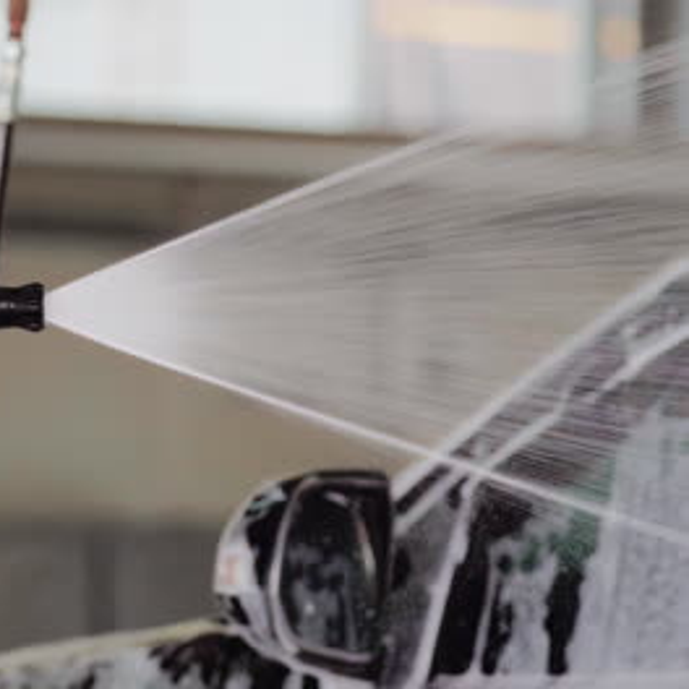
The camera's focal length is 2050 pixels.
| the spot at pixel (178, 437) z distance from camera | 1.77 metres |
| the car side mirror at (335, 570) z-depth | 1.63 metres |
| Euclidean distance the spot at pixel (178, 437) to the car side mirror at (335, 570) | 0.20 metres |
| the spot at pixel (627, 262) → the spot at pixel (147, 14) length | 0.48 metres |
